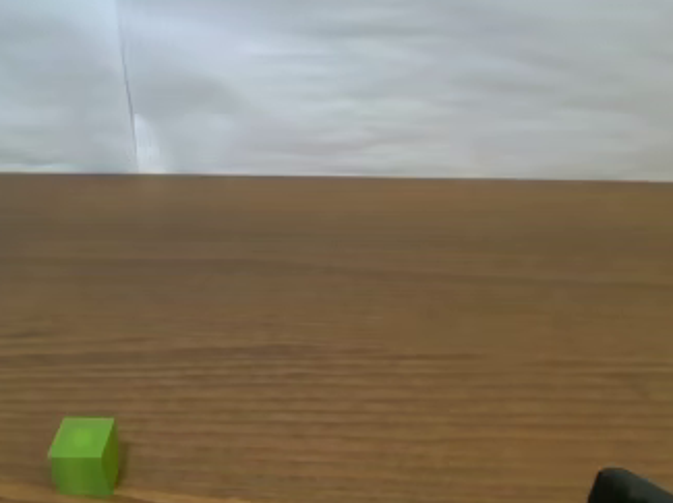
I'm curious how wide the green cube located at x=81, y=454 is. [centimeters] Approx. 3.2 centimetres
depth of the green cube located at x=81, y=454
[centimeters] Approx. 32.1 centimetres
